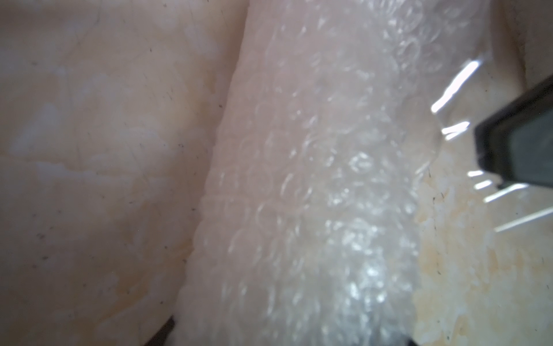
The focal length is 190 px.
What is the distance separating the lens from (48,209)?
3.29 inches

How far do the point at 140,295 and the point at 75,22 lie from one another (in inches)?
5.10

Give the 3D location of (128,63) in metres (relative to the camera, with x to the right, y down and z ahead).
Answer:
(-0.078, -0.053, 0.102)

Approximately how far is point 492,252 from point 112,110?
0.983ft

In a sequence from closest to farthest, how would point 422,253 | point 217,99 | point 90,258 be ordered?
point 90,258
point 217,99
point 422,253

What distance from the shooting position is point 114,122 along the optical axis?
96 millimetres

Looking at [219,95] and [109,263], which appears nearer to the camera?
[109,263]

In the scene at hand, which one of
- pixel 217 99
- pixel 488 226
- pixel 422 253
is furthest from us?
pixel 488 226

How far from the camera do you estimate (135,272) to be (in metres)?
0.090

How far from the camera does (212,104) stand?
4.40 inches

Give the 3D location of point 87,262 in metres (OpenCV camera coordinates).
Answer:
(-0.084, 0.038, 0.085)

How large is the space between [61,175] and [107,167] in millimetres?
17

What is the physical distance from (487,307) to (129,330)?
25.4 centimetres

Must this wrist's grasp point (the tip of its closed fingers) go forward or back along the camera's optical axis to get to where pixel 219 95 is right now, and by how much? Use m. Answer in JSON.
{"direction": "forward", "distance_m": 0.019}

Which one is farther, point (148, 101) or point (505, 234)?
point (505, 234)

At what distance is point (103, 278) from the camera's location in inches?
3.39

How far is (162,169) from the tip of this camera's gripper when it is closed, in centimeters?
7.9

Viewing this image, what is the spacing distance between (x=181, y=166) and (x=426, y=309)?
18.8cm

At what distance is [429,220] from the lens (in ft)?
0.499

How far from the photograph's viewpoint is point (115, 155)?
94mm

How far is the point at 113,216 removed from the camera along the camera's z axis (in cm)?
9.0

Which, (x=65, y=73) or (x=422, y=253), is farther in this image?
(x=422, y=253)

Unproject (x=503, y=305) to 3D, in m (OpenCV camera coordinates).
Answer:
(0.196, 0.109, 0.168)

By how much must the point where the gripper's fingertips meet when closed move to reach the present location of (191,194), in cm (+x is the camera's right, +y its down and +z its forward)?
(-4.6, -3.9, 0.7)

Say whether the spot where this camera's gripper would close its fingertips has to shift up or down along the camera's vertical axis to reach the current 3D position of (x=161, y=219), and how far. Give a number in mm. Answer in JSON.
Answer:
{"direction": "up", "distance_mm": 28}

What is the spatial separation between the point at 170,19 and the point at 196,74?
0.033 m

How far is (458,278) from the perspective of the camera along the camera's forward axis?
154 mm
